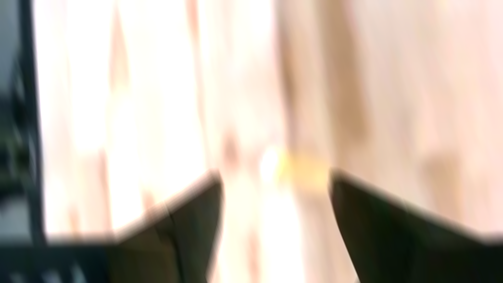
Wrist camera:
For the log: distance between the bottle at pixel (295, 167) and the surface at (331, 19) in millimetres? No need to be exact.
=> ~165 mm.
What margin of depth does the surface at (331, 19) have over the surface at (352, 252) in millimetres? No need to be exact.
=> ~188 mm.
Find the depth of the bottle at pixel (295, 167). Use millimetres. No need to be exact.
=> ~276 mm.
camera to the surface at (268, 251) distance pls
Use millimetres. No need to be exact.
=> ~276 mm.
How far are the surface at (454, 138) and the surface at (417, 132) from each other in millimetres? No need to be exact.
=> ~34 mm.
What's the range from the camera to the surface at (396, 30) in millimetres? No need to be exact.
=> ~266 mm.
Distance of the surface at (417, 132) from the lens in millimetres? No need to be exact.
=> ~259 mm.
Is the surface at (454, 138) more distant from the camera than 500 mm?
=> No.
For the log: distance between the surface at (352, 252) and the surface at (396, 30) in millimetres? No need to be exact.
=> ~261 mm.
